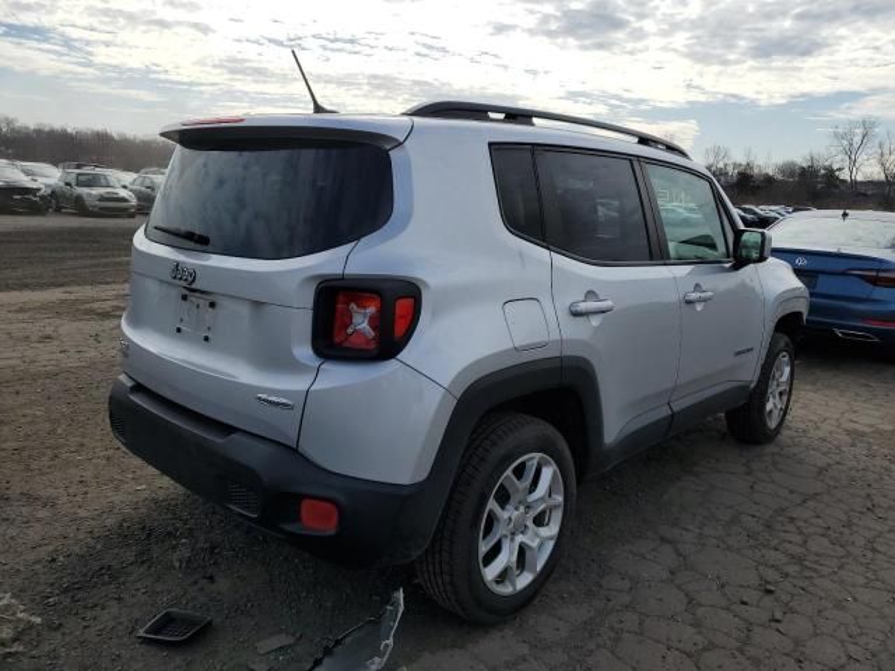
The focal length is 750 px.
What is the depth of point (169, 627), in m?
2.676
